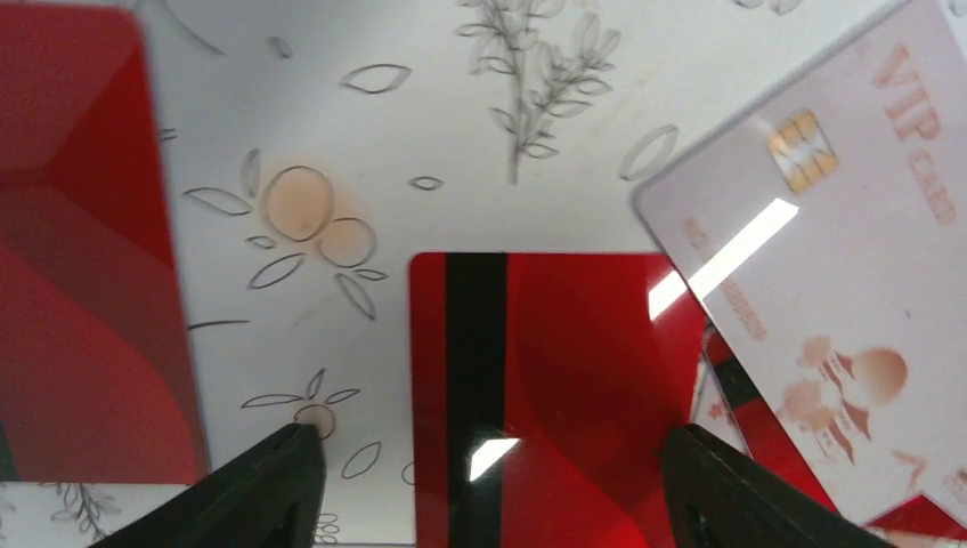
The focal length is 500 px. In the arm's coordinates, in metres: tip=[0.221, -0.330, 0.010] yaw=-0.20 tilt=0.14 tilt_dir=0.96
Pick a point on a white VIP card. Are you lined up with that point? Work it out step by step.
White VIP card: pixel (804, 216)
Spot straight below the gripper: (494, 442)
Offset right in the picture ≈ 0.053 m
Offset up in the picture ≈ 0.044 m
Picture right, in the arm's axes = (cos(yaw), sin(yaw)) = (cos(-0.20), sin(-0.20)) = (0.980, -0.199)
Picture up, in the arm's axes = (-sin(yaw), cos(yaw)) = (0.199, 0.980)
Move = offset right · picture right + offset up · picture up = 0.053 · (0.980, -0.199) + 0.044 · (0.199, 0.980) = (0.061, 0.033) m
Target = tip + move = (0.221, -0.330) + (0.061, 0.033) = (0.282, -0.297) m
Length of the move = √(0.061² + 0.033²) = 0.069 m
Lined up (within 0.02 m)? 0.069 ≥ 0.02, so no
